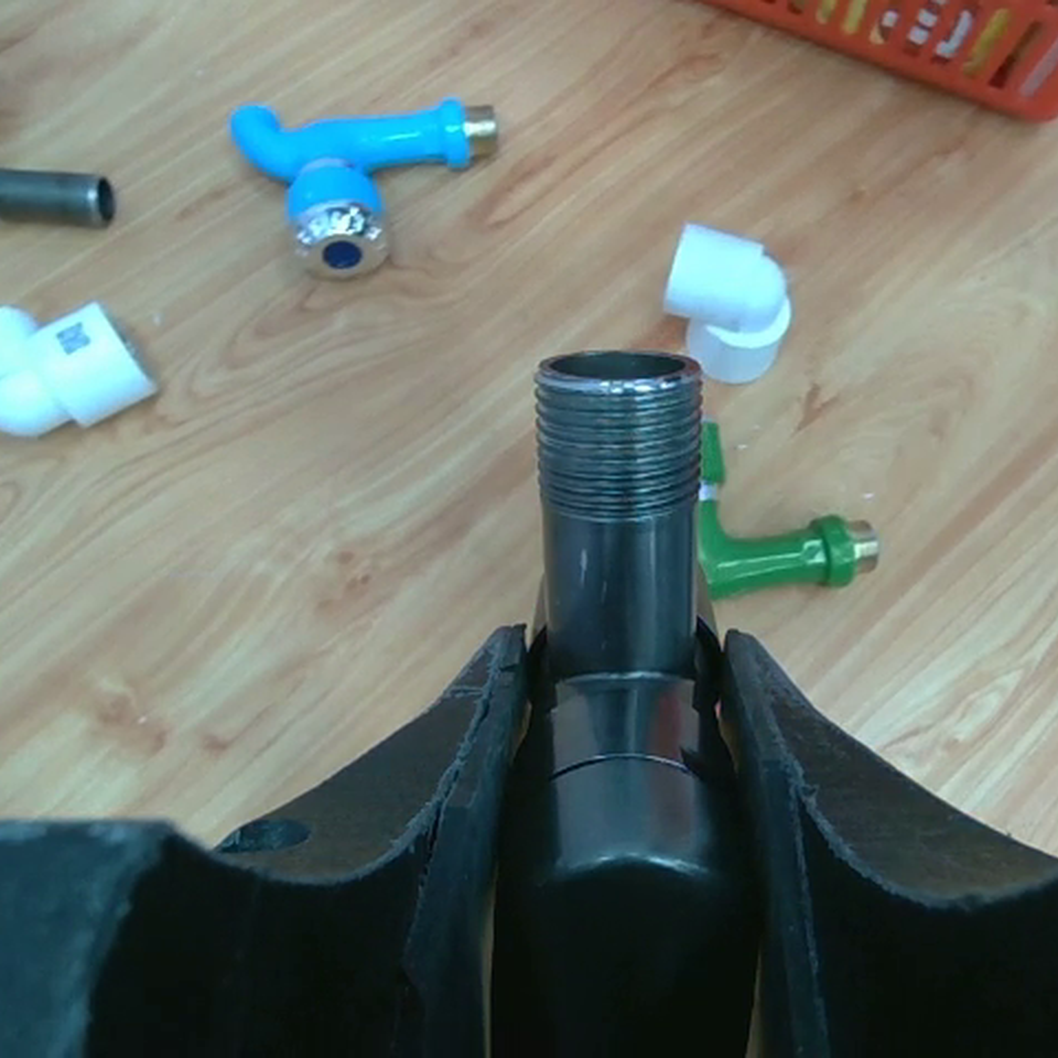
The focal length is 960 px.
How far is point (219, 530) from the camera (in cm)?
35.1
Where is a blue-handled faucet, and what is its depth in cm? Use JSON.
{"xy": [325, 155], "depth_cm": 37.8}
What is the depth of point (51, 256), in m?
0.382
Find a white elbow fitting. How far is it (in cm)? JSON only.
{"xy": [38, 375], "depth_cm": 33.0}
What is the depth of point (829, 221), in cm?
42.6
